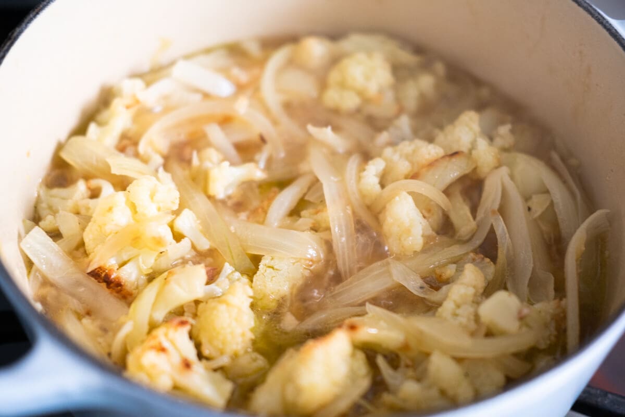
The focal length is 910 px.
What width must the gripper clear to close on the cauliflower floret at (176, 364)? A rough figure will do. Approx. 1 in.
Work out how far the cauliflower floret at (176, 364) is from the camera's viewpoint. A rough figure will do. Approx. 13 in.
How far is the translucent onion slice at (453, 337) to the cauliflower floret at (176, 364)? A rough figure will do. Approx. 4 in.
